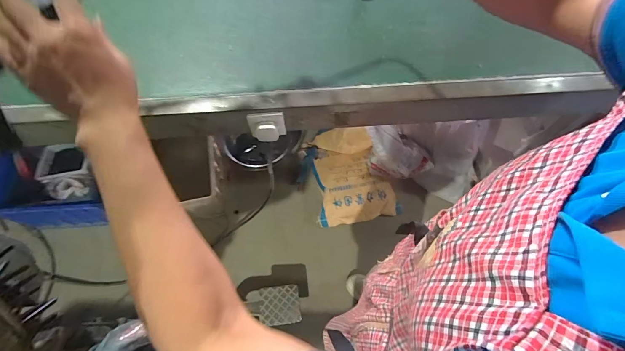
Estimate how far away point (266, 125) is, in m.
0.761
